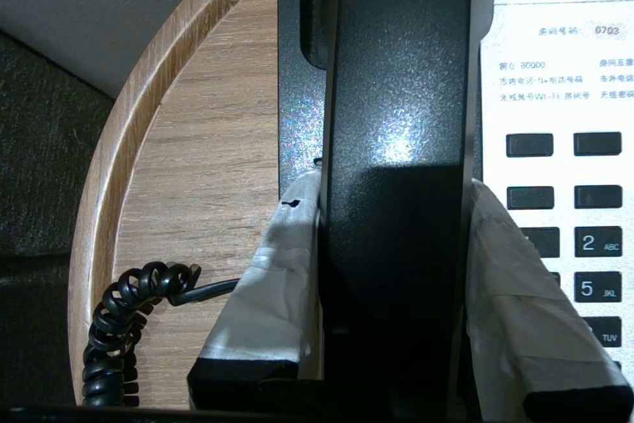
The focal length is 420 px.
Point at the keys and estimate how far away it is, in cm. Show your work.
Position in the image: (598, 245)
Edge pixels: (574, 241), (621, 241)
Size in the image = 621 - 574 = 47 px
Physical size ≈ 1.5 cm
Distance = focal length * physical size / size in the image = 420 * 1.5 / 47 = 13.4 cm
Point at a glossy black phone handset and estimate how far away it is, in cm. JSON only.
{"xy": [396, 97], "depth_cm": 9.9}
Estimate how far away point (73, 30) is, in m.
0.522
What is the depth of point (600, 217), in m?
0.135
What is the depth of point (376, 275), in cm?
10.4
